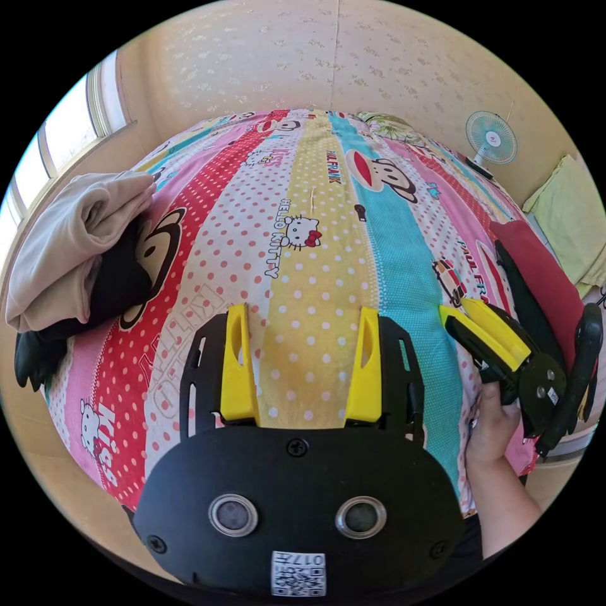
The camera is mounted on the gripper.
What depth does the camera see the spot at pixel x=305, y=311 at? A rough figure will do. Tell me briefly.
The spot at pixel x=305, y=311 sits about 15 cm away.
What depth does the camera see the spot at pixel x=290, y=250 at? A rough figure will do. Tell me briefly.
The spot at pixel x=290, y=250 sits about 18 cm away.
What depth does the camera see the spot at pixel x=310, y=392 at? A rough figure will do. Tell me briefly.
The spot at pixel x=310, y=392 sits about 13 cm away.
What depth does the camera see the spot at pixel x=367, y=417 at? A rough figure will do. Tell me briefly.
The spot at pixel x=367, y=417 sits about 6 cm away.
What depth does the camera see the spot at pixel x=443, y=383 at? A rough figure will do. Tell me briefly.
The spot at pixel x=443, y=383 sits about 13 cm away.
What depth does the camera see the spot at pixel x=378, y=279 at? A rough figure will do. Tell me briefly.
The spot at pixel x=378, y=279 sits about 17 cm away.
